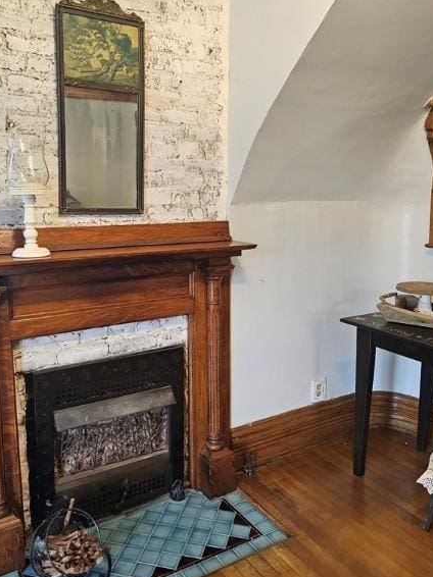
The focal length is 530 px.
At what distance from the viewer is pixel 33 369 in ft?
6.78

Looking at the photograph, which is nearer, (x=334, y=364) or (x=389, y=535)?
(x=389, y=535)

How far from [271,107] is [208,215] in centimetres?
55

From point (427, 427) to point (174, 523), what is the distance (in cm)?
145

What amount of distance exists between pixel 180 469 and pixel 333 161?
1.62 meters

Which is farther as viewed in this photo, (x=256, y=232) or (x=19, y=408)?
(x=256, y=232)

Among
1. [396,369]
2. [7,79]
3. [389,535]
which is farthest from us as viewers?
[396,369]

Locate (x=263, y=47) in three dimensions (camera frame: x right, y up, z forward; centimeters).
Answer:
(19, 98, 214)

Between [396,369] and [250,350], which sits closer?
[250,350]

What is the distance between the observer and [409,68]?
7.47 ft

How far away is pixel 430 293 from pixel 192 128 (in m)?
1.30

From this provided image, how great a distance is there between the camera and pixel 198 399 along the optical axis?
8.10 feet

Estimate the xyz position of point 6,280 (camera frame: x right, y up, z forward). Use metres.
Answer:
(-0.76, 0.03, 1.92)

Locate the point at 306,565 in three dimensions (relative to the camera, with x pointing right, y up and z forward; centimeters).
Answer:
(34, -105, 206)

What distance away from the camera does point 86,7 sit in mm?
1970

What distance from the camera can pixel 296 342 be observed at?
2.79 metres

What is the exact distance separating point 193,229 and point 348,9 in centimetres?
104

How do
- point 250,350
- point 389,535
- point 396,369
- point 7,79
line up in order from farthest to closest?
point 396,369 > point 250,350 > point 389,535 > point 7,79

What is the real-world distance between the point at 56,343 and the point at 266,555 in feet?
3.81

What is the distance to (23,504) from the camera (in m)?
2.12

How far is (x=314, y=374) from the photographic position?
2.88 m

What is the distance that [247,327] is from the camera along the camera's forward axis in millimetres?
2605

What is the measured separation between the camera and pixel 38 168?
183 centimetres
